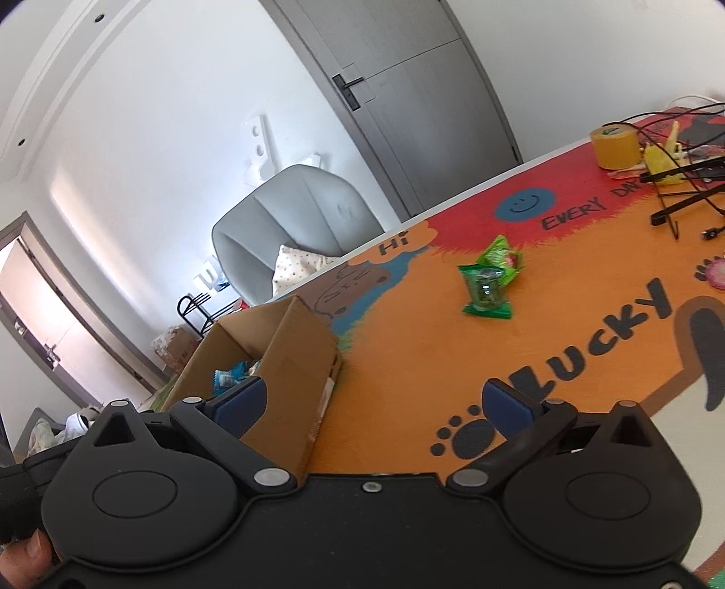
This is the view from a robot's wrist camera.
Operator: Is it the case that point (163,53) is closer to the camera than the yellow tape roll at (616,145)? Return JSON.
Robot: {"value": false}
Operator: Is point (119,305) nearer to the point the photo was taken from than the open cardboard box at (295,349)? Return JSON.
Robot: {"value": false}
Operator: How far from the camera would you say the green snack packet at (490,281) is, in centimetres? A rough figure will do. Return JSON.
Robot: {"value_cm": 31}
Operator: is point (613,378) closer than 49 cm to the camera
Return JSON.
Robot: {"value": true}
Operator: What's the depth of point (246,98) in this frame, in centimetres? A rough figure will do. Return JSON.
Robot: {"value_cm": 158}
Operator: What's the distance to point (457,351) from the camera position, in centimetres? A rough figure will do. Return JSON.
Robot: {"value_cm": 32}
